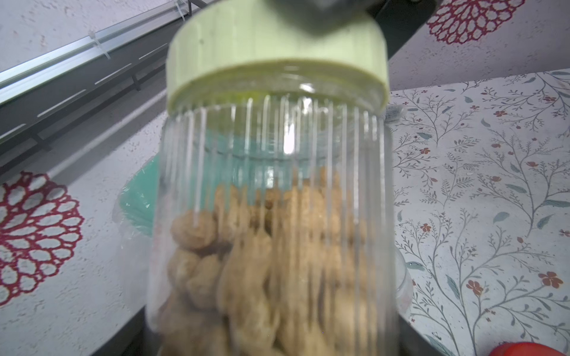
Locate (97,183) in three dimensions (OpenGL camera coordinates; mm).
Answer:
(-334, -13, -384)

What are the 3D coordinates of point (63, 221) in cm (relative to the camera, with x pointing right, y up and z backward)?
(-36.6, -7.6, -35.2)

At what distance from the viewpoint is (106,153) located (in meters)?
0.393

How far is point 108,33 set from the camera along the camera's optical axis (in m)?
0.369

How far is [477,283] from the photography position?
0.861 ft

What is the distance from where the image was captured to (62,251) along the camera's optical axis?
1.155 feet

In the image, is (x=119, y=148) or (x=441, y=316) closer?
(x=441, y=316)

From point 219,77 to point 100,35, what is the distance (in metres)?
0.477

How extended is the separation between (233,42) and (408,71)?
75.1 cm

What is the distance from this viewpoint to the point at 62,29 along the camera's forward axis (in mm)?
337

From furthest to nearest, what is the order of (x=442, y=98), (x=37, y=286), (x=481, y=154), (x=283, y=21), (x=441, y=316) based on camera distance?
1. (x=442, y=98)
2. (x=481, y=154)
3. (x=37, y=286)
4. (x=441, y=316)
5. (x=283, y=21)

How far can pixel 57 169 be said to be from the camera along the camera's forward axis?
1.124 feet

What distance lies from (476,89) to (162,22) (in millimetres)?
762

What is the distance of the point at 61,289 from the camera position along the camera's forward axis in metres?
0.354

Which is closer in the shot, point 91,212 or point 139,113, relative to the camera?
point 91,212

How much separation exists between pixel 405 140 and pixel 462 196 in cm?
17.4

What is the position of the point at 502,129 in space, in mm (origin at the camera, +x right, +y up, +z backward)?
(461, 86, -396)

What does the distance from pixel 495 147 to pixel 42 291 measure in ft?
2.788

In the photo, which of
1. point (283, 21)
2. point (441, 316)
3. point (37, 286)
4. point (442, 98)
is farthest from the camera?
point (442, 98)

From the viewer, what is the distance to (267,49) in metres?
0.051

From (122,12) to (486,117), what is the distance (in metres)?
0.789

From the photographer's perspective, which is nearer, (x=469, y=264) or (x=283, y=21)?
(x=283, y=21)

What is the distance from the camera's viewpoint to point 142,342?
68mm
